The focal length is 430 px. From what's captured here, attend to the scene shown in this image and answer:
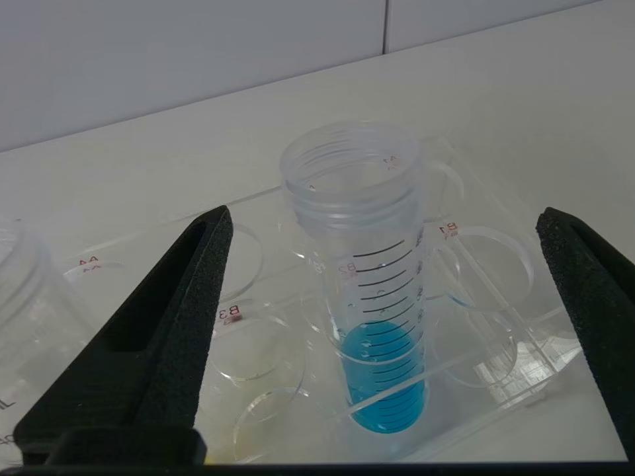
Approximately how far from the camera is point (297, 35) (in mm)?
289

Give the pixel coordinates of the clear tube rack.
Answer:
(503,370)

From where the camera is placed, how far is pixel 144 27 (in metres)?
0.253

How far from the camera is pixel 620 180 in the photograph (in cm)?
24.0

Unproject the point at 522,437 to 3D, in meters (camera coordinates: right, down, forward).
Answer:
(0.082, 0.079, 0.163)

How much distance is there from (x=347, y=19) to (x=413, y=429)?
0.851 feet

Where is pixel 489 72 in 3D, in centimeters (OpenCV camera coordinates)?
(12.8, -12.4, 30.7)

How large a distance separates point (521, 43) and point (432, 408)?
0.300m

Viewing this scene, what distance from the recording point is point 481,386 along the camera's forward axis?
175 mm

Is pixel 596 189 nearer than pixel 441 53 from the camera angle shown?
Yes

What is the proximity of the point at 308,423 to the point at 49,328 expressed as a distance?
5.12 inches

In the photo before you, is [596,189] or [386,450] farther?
[596,189]

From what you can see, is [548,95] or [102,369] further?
[548,95]

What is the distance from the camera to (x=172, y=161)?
10.57 inches

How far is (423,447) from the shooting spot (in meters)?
0.164

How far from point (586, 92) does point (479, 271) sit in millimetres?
184

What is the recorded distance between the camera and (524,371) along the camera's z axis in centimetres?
17.7

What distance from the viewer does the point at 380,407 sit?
6.72 inches
